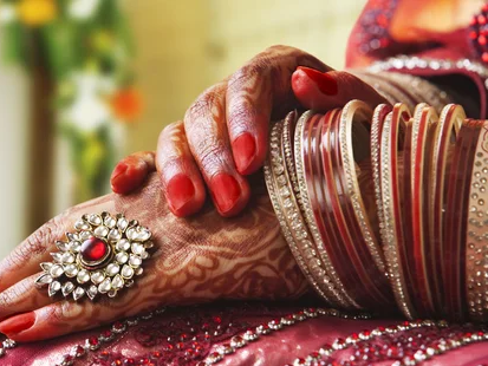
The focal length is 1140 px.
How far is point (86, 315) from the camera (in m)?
0.371
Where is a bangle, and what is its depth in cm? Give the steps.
Pixel: (395, 206)
Edges: (392, 109), (407, 317)
Size in the image = √((407 − 392)² + (317 − 109)²) = 209 px
True size ≈ 6.4 cm
Depth = focal length × true size ÷ size in the image = 1140 × 6.4 ÷ 209 = 34.9 cm
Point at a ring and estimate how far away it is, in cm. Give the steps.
Pixel: (97, 257)
Edges: (38, 287), (149, 230)
Size in the image = √((149 − 38)² + (287 − 230)²) = 125 px
True size ≈ 4.1 cm
Depth = focal length × true size ÷ size in the image = 1140 × 4.1 ÷ 125 = 37.4 cm
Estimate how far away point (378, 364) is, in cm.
32.7
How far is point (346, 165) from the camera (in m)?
0.351
